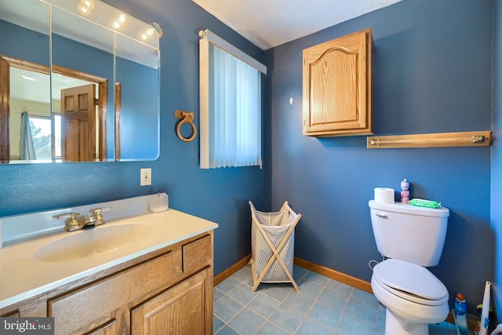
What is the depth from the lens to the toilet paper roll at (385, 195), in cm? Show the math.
Edge pixels: (373, 195), (394, 195)
Actual size across the line of sight ≈ 16.0 cm
Apparent size = 394 - 373 = 21 px
Focal length ≈ 200 px
Depth = focal length · actual size / apparent size = 200 · 16.0 / 21 = 152.4 cm
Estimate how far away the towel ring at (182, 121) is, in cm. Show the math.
Edge pixels: (185, 111), (186, 142)
Actual size across the line of sight ≈ 23.7 cm
Apparent size = √((186 - 185)² + (142 - 111)²) = 31 px
Depth = focal length · actual size / apparent size = 200 · 23.7 / 31 = 152.9 cm
